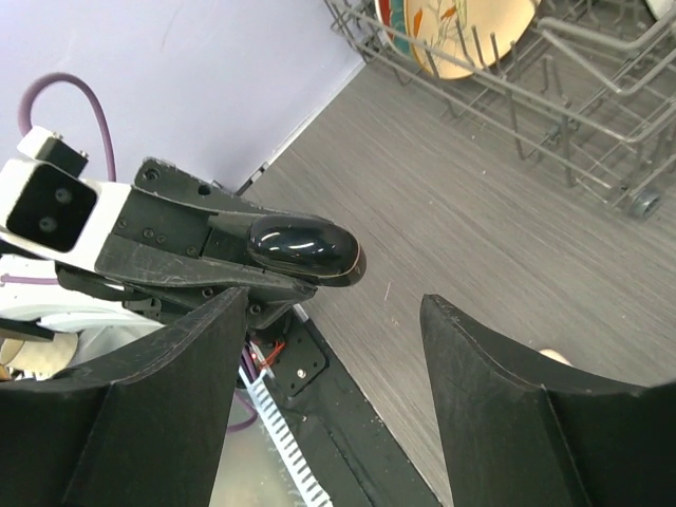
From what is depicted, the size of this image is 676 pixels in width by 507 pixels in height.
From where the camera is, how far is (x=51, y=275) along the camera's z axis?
0.406m

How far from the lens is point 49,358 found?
0.694 meters

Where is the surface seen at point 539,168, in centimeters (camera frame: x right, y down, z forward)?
(23.0, -9.7, 47.3)

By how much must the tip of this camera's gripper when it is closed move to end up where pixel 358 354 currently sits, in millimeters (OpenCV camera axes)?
(26, 104, 347)

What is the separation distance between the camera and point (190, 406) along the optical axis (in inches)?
3.75

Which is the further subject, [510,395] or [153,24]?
[153,24]

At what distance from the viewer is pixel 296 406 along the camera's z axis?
1.663 ft

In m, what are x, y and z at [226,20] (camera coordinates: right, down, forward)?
(-0.158, -0.324, 0.572)

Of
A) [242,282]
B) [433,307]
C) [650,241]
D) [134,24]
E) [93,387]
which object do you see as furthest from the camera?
[134,24]

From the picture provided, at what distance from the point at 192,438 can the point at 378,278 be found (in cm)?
43.2

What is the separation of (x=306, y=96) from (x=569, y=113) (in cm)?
48.3

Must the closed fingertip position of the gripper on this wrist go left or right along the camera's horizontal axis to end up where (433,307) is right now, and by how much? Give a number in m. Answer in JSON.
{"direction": "right", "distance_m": 0.032}

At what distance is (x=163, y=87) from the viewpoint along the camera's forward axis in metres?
0.588

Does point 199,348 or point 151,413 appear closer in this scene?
point 151,413

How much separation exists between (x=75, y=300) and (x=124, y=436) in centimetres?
40.3

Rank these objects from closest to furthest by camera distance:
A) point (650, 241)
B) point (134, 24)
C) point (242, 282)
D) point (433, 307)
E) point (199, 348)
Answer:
point (199, 348), point (433, 307), point (242, 282), point (650, 241), point (134, 24)

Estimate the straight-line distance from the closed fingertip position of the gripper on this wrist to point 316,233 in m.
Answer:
0.038

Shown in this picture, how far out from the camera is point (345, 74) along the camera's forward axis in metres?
0.696

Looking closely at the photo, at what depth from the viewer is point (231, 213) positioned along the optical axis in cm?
22.5

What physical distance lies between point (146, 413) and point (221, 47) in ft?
2.052

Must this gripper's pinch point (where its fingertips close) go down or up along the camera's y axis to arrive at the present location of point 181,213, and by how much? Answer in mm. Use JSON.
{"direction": "up", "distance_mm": 41}

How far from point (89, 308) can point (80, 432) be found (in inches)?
16.88

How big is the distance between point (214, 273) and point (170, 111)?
497mm

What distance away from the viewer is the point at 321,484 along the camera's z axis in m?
0.459

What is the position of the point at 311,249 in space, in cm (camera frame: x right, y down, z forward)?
(-1.2, -0.1, 17.5)

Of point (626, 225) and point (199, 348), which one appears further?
point (626, 225)

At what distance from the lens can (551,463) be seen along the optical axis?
61 millimetres
